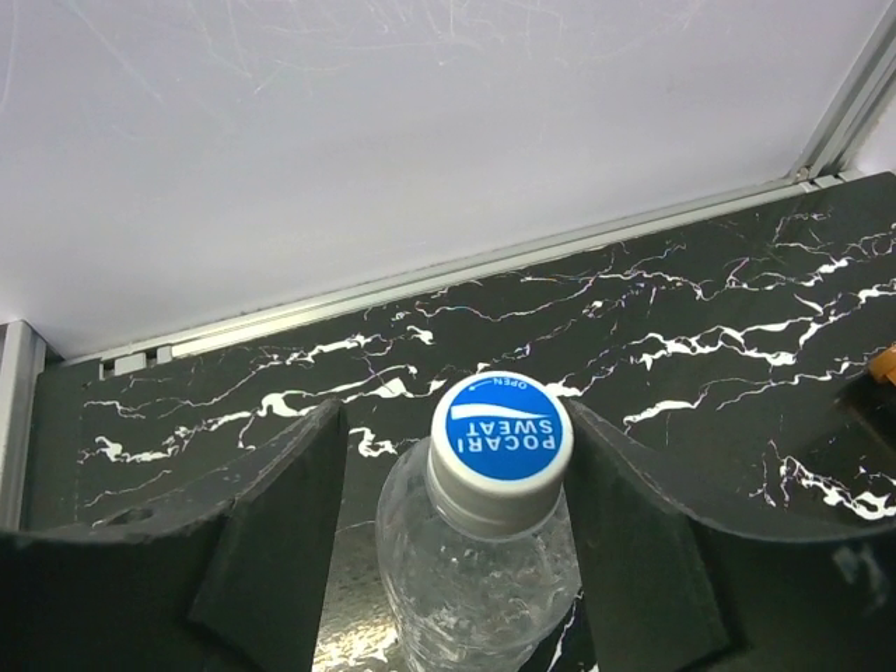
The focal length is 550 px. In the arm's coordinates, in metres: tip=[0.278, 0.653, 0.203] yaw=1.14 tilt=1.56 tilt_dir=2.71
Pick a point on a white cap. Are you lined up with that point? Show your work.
White cap: pixel (501, 433)
Where the gripper would land if lowered vertically: (447, 598)
Error right in the image ≈ 0.012 m
Error up in the image ≈ -0.019 m (as if seen from straight overhead; perspective puts the point's pixel above the landing spot)
Image right, in the arm's axes = (cos(yaw), sin(yaw)) = (cos(1.14), sin(1.14)) = (0.418, 0.909)
Image up, in the arm's axes = (-sin(yaw), cos(yaw)) = (-0.909, 0.418)
Move = error right × image right + error up × image up = 0.012 × (0.418, 0.909) + (-0.019) × (-0.909, 0.418) = (0.022, 0.003) m
Target = tip + move = (0.278, 0.653) + (0.022, 0.003) = (0.300, 0.656) m
Length of the move = √(0.022² + 0.003²) = 0.022 m
Lined up (within 0.02 m)? 0.022 ≥ 0.02, so no
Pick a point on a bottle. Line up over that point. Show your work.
Bottle: pixel (473, 535)
Where the gripper would land if lowered vertically: (447, 598)
Error right in the image ≈ 0.007 m
Error up in the image ≈ -0.033 m (as if seen from straight overhead; perspective puts the point's pixel above the landing spot)
Image right, in the arm's axes = (cos(yaw), sin(yaw)) = (cos(1.14), sin(1.14)) = (0.418, 0.909)
Image up, in the arm's axes = (-sin(yaw), cos(yaw)) = (-0.909, 0.418)
Move = error right × image right + error up × image up = 0.007 × (0.418, 0.909) + (-0.033) × (-0.909, 0.418) = (0.033, -0.007) m
Target = tip + move = (0.278, 0.653) + (0.033, -0.007) = (0.311, 0.646) m
Length of the move = √(0.033² + (-0.007)²) = 0.034 m
Lined up to begin with (within 0.02 m)? 0.034 ≥ 0.02, so no
